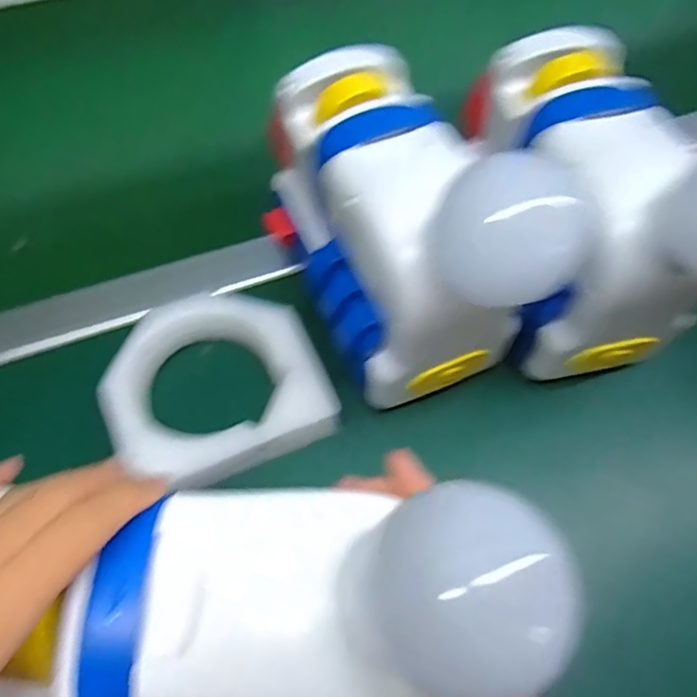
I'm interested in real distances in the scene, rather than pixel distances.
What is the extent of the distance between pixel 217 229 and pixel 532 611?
42.5 cm

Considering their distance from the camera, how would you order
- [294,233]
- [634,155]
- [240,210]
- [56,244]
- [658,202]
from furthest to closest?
[240,210] > [56,244] > [294,233] > [634,155] > [658,202]

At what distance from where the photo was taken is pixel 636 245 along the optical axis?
27.1cm

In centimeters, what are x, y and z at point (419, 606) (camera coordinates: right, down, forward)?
(1.9, 7.0, 14.9)

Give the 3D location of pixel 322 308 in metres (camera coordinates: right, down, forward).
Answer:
(-0.016, -0.024, 0.329)

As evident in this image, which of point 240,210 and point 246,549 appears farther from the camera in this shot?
point 240,210

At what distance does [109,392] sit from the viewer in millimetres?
332

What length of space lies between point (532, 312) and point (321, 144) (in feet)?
0.512

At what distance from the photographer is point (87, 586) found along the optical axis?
18.9cm

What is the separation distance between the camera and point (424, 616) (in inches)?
5.84

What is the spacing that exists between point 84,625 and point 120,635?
0.013 m

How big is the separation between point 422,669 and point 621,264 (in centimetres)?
22.0

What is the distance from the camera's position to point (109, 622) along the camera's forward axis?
185 millimetres

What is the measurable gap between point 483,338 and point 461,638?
0.672 feet

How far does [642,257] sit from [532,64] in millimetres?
150

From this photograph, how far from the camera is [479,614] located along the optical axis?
0.480 feet

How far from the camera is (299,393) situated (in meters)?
0.332

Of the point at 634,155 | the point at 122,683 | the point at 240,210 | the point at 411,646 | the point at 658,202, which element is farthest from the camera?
the point at 240,210

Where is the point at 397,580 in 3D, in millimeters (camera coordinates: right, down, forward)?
(14, 65, 153)

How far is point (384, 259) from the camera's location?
275 mm

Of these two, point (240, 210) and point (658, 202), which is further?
point (240, 210)

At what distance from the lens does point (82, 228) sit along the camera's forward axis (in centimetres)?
44.9
